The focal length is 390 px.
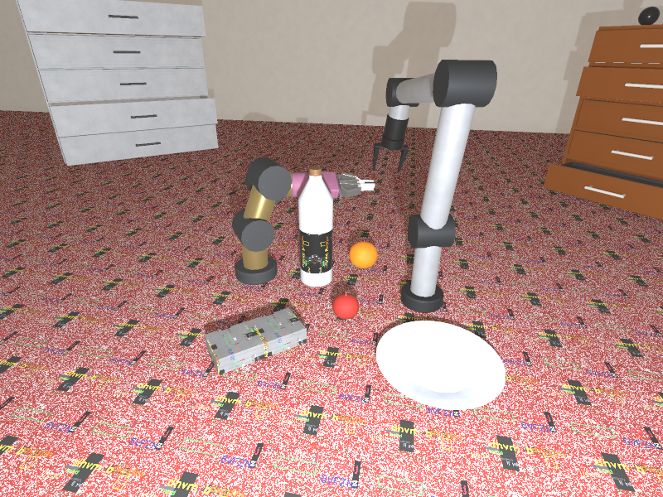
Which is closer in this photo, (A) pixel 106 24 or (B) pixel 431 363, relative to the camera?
(B) pixel 431 363

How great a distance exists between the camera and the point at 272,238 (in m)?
1.02

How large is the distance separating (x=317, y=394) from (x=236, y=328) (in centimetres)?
22.9

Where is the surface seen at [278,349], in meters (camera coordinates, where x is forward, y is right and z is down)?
(0.809, -0.111, 0.211)

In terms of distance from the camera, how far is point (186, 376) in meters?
0.75

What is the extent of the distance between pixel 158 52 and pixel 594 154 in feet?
7.51

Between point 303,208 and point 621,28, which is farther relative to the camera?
point 621,28

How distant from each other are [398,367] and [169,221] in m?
1.04

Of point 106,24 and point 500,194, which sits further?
point 106,24

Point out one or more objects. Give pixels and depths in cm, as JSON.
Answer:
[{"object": "box", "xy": [254, 340], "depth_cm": 79.2}, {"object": "bottle", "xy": [316, 230], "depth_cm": 97.3}, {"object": "plate", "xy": [441, 364], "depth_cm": 78.2}]

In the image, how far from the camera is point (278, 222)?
143.8 cm

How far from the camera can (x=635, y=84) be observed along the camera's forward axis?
4.751 feet

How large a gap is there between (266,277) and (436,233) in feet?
1.52

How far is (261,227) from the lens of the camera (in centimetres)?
99.3

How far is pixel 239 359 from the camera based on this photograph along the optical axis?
767mm

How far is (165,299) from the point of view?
0.99 meters

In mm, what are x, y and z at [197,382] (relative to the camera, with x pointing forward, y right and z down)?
(741, -254, 254)

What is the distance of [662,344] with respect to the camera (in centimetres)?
85.1
